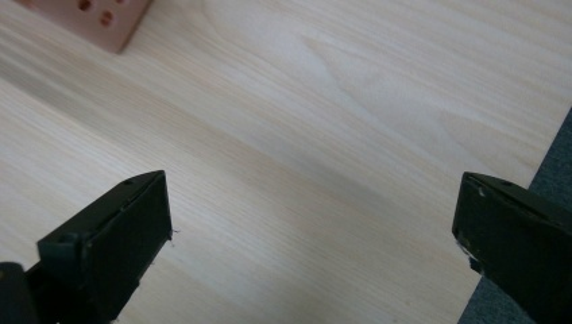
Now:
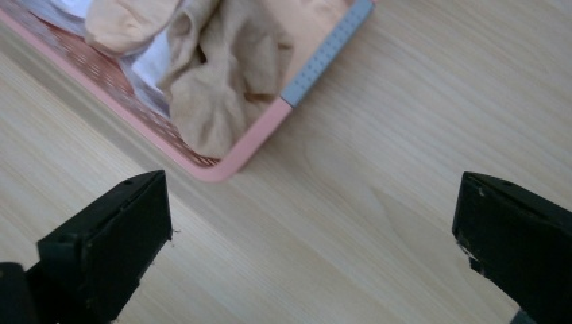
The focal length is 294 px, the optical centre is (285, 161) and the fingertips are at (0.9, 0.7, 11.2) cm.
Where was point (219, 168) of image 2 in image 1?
out of view
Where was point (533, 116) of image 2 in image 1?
out of view
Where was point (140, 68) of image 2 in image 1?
out of view
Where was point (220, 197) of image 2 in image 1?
[100, 91]
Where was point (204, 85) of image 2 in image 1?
out of view
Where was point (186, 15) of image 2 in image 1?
out of view
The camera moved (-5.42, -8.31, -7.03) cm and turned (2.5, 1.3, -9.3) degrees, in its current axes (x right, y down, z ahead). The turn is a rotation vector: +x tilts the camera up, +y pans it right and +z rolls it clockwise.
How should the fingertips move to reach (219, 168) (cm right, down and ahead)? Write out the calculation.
Same point in image 1: out of view, so can't triangulate
Depth ≈ 16.4 cm
Right of the camera = (x - centre x) * depth / focal length = (219 - 285) * 16.4 / 294 = -3.7 cm
Down from the camera = (y - centre y) * depth / focal length = (168 - 161) * 16.4 / 294 = 0.4 cm
From the fingertips = (right, down, depth) - fingertips = (-3.7, 0.4, 16.4) - (0.9, 0.7, 11.2) = (-4.6, -0.3, 5.2) cm
Would the fingertips close on that exact spot? no
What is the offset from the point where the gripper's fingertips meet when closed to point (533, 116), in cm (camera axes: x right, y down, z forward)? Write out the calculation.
Same point in image 1: out of view, so can't triangulate
Depth ≈ 24.1 cm
Right of the camera ≈ 20.5 cm
Down from the camera ≈ -3.7 cm
From the fingertips = (right, down, depth) - fingertips = (20.5, -3.7, 24.1) - (0.9, 0.7, 11.2) = (19.6, -4.4, 12.9) cm
Would the fingertips close on that exact spot? no
